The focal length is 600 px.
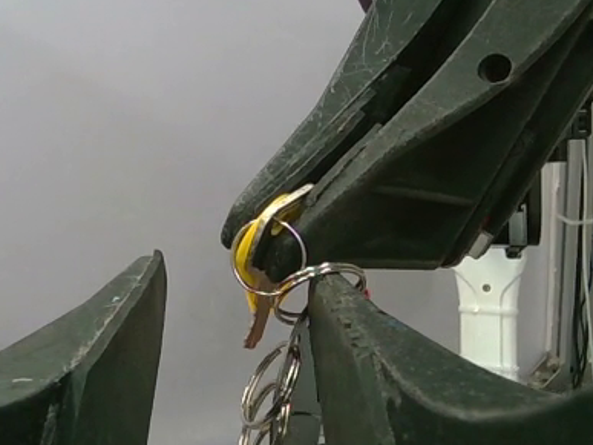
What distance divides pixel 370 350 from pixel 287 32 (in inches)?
24.05

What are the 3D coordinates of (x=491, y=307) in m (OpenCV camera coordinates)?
(0.170, 0.074, 0.548)

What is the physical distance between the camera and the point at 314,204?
0.145 meters

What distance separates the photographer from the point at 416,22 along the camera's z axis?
0.170 m

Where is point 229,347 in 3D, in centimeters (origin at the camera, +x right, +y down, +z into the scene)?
(-8.8, 16.0, 77.6)

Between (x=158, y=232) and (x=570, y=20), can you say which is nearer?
(x=570, y=20)

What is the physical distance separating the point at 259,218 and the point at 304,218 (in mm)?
11

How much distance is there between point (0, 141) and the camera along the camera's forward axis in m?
0.633

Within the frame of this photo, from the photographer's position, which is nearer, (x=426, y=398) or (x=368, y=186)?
(x=426, y=398)

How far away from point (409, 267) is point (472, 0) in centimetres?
8.1

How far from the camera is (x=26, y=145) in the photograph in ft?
2.098

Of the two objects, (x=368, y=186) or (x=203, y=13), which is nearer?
(x=368, y=186)

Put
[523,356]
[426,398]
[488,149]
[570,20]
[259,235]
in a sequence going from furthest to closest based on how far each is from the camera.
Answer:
[523,356] > [488,149] > [570,20] > [259,235] > [426,398]

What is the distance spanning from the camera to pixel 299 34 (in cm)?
65.9

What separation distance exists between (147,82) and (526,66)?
1.781ft

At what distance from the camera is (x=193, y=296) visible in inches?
29.20

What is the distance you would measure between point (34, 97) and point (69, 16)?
0.096 metres

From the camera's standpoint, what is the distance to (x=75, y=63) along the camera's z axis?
621 millimetres

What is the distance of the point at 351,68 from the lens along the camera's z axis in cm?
16.5

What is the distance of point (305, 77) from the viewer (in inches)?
26.69

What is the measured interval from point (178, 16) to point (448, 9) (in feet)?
1.667

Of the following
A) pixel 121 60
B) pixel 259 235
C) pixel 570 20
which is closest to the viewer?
pixel 259 235

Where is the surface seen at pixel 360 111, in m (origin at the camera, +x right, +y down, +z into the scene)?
(0.017, -0.029, 0.159)
